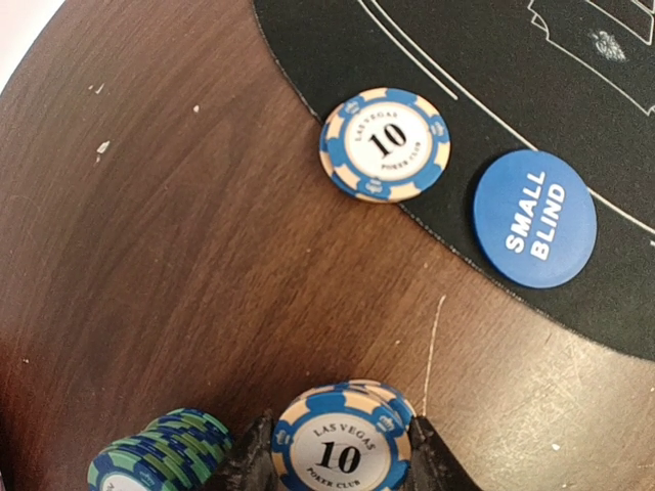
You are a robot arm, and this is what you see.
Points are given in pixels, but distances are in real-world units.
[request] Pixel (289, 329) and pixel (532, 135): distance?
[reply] About 5 inches.
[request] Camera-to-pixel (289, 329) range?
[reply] Pixel (289, 329) sits about 5 inches away.
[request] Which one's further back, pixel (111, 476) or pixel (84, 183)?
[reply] Looks like pixel (84, 183).
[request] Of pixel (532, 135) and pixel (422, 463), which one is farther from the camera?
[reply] That would be pixel (532, 135).
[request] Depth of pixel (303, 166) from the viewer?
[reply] 5 inches, roughly.
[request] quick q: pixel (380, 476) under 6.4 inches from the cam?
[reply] yes
